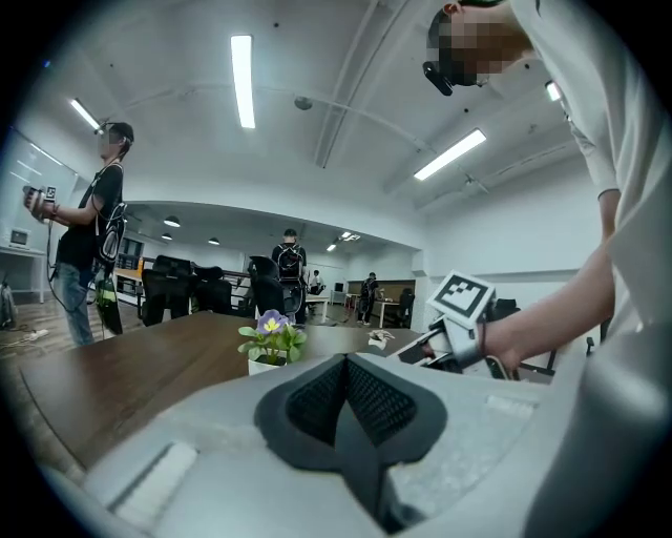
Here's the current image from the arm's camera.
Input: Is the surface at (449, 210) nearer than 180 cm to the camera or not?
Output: No
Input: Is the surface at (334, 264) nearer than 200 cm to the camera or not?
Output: No
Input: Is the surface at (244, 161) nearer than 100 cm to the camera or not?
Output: No
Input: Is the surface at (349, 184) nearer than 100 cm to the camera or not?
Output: No
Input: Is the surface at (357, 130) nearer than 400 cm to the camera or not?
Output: Yes
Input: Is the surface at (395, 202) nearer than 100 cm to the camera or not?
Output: No
